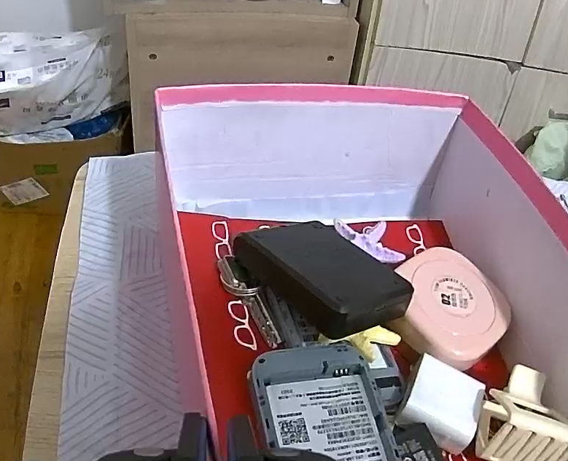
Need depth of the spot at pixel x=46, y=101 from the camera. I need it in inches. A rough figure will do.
around 44in
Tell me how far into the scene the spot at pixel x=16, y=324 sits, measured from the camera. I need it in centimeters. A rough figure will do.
around 109cm
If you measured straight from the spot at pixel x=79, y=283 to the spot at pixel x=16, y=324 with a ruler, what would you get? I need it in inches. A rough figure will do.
around 36in
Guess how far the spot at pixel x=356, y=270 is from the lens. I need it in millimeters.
around 292mm
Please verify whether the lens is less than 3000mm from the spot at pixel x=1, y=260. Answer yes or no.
yes
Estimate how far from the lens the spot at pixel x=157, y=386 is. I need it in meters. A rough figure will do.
around 0.27m
